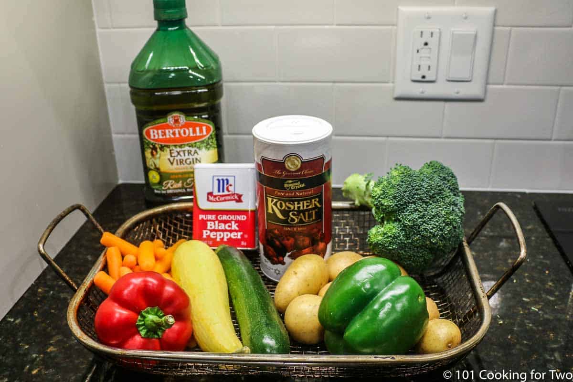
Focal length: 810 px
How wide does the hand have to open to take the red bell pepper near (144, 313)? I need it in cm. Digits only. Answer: 8.3
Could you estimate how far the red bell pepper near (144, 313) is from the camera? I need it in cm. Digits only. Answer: 72.3
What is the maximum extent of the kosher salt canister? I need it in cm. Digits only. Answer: 16.4
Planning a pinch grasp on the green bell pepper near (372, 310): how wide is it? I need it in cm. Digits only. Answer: 9.4
